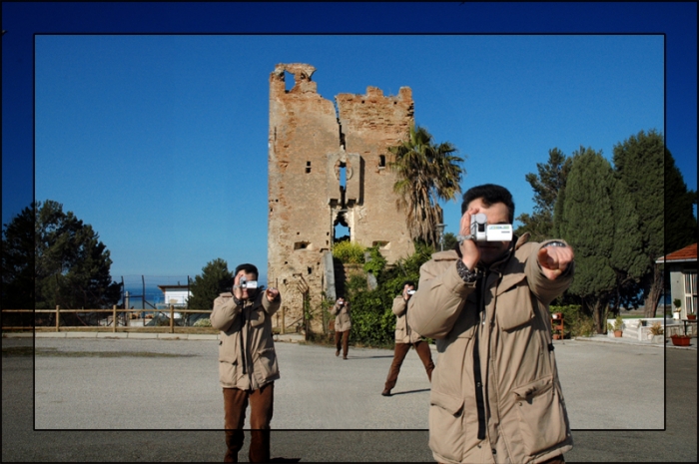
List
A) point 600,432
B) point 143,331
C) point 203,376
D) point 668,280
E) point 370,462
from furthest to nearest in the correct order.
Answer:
point 668,280, point 143,331, point 203,376, point 600,432, point 370,462

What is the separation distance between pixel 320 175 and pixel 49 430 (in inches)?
949

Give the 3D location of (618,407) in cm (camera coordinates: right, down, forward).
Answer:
(349, 228, 821)

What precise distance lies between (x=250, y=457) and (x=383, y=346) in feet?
47.2

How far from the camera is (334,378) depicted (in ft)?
36.9

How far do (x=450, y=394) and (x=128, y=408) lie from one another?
6.39 meters

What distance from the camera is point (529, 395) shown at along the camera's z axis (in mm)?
2709

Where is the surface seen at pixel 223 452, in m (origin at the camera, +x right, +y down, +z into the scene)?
(-1.20, 2.09, 5.99)

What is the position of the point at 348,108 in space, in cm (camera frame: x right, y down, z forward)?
(-7, -604, 3083)

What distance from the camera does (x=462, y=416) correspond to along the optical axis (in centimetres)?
271

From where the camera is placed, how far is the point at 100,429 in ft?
22.8

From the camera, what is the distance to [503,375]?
271 centimetres

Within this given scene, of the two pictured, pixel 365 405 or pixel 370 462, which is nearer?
pixel 370 462

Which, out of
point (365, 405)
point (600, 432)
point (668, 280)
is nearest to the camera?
point (600, 432)

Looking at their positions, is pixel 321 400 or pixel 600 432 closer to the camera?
pixel 600 432

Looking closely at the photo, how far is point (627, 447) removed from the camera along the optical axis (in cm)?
613

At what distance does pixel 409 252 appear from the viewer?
28562mm

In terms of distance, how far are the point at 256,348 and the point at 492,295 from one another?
3.07 meters

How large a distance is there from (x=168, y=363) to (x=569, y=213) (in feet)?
61.0

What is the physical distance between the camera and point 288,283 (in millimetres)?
29109

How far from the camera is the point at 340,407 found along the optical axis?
26.9 ft

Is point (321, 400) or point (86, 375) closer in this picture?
point (321, 400)

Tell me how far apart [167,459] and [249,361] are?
1.31 meters
